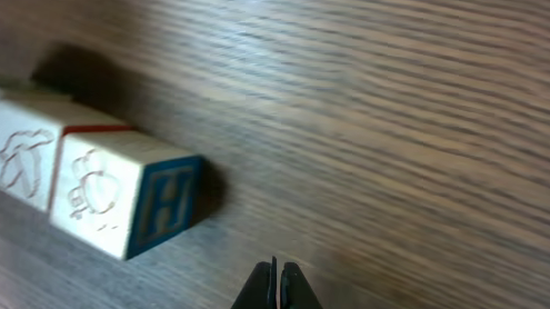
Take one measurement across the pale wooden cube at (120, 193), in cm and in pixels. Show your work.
Real span: about 4.2 cm
Edge pixels: (56, 180), (192, 208)
Apparent span = sqrt((192 - 56)^2 + (208 - 180)^2) = 139 px
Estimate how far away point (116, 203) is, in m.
0.100
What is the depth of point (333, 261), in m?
0.110
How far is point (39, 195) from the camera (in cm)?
11.1
